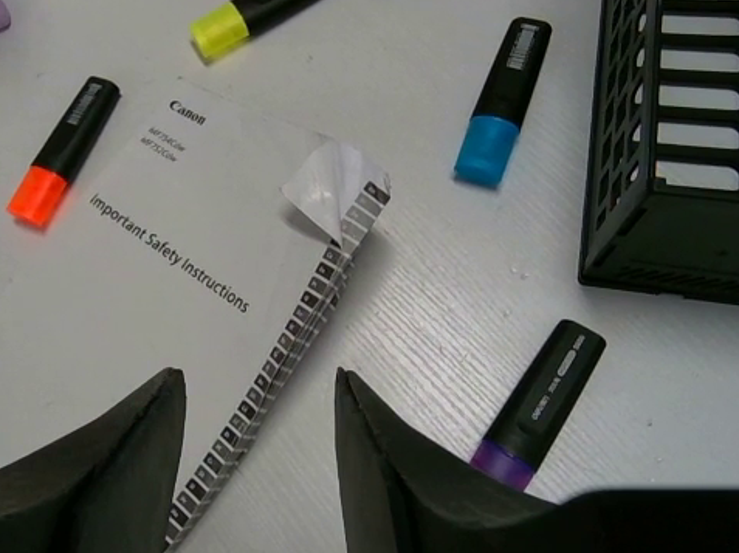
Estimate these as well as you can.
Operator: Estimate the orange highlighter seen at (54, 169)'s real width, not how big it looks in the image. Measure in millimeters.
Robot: Around 26 millimeters.
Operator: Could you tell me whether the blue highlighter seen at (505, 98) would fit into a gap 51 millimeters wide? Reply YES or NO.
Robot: YES.
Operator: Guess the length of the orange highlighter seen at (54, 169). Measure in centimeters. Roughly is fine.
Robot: Around 11 centimeters.
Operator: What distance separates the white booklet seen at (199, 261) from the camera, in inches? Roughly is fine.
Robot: Around 13 inches.
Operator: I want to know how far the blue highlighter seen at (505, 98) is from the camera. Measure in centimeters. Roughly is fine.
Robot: Around 33 centimeters.
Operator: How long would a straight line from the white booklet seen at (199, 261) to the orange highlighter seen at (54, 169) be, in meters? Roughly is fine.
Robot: Around 0.12 meters.
